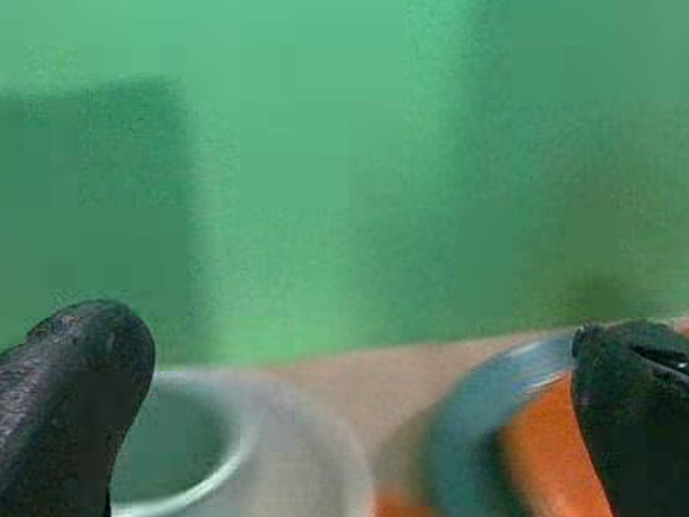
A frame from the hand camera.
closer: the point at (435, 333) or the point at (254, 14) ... The point at (254, 14).
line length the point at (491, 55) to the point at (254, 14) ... 12.9 centimeters.
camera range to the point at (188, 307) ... 40.2 centimeters.
